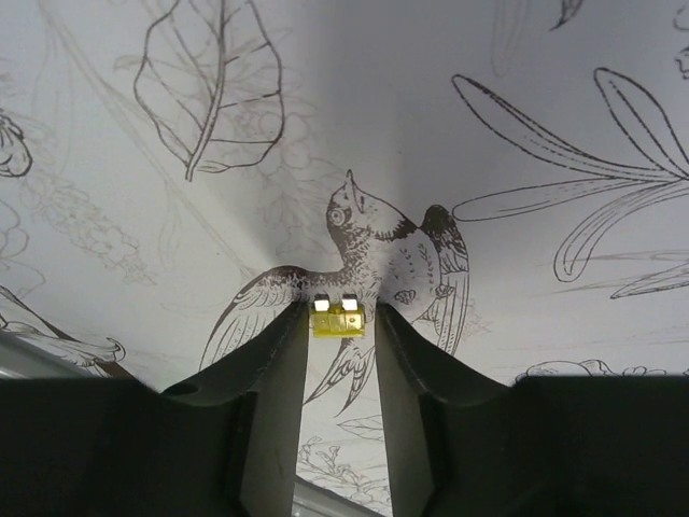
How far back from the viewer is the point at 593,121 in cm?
9.6

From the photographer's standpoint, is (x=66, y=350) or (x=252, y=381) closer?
(x=252, y=381)

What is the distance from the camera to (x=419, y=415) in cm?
6.1

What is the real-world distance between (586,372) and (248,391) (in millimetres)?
164

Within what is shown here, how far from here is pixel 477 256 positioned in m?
0.130

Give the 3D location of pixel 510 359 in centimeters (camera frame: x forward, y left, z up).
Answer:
(17.3, -6.8, -4.1)

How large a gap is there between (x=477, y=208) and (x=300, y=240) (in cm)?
5.2

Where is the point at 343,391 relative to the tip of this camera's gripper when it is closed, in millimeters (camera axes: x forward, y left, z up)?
(49, -6, -44)

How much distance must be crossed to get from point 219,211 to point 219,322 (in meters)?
0.056

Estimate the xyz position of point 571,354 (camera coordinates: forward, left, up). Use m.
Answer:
(0.170, -0.092, -0.038)

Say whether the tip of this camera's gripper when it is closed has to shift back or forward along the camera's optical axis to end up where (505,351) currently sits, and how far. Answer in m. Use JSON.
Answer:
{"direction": "forward", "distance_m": 0.019}

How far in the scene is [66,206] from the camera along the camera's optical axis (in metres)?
0.119

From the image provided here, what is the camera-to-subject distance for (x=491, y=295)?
0.471ft

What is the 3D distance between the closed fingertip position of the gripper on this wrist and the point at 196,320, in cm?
5.1

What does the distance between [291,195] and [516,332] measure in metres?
0.102

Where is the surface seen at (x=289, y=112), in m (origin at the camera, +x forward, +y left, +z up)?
(0.097, 0.013, 0.034)

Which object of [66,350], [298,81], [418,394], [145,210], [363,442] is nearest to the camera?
[418,394]

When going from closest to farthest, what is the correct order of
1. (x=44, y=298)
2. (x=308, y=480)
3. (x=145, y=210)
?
(x=145, y=210) → (x=44, y=298) → (x=308, y=480)

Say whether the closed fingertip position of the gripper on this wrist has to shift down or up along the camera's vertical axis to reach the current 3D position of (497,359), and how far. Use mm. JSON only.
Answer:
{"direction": "down", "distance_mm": 23}

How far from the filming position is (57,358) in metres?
0.188

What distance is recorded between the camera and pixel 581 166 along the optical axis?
0.105 metres

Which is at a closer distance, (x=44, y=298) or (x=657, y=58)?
(x=657, y=58)

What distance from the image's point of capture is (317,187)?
0.369 ft

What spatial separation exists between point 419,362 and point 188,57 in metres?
0.081

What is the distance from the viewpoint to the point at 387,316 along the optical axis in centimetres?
12.6

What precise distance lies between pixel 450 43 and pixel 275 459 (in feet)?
0.286

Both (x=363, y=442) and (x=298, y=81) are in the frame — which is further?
(x=363, y=442)
